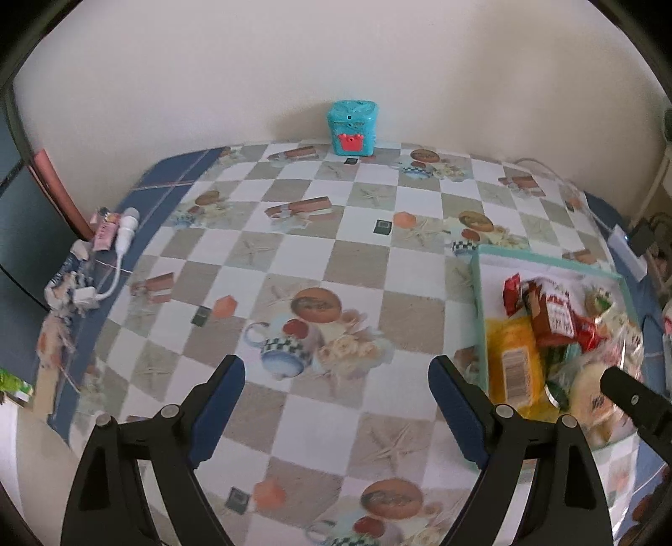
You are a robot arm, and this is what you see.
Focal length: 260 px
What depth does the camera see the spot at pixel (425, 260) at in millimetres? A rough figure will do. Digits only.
281

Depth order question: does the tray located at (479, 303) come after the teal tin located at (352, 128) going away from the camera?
no

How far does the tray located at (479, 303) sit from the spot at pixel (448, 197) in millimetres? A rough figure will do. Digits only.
189

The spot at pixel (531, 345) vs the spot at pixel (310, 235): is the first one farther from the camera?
no

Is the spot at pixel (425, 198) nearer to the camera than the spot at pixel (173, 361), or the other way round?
spot at pixel (173, 361)

